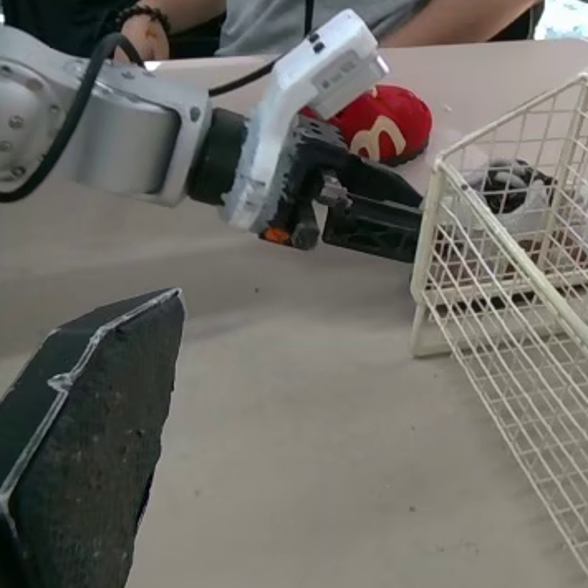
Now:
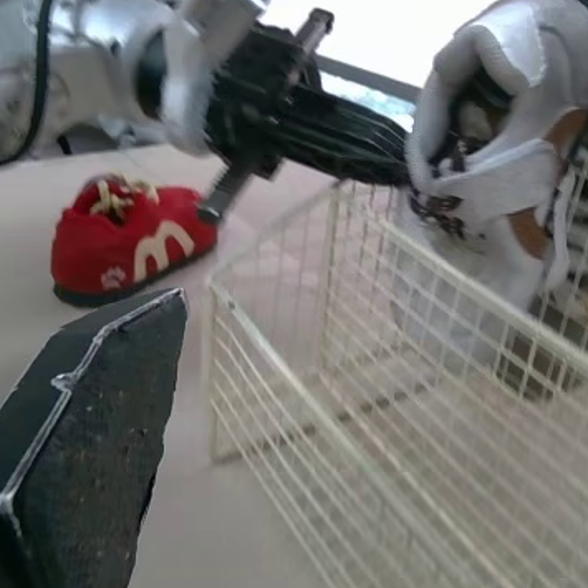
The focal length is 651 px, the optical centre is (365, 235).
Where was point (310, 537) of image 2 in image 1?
[517, 446]
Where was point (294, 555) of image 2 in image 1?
[499, 460]
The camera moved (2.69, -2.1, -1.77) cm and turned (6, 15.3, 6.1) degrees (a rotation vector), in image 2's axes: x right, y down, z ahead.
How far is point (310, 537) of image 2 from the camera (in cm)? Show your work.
In image 1: (517, 446)
Lens distortion: small
With the camera's turn undone = (517, 446) rotated by (-6, -15.3, -6.1) degrees = (368, 508)
Shift in x = 368 − 310 = 58 px
Pixels from centre = 368 − 365 = 3 px
Depth = (focal length × move right − pixels from centre × move ahead) / shift = (651 × 2.69 − 3 × (-1.77)) / 58 = (1751.19 − (-5.31)) / 58 = 1756.5 / 58 = 30.3 cm
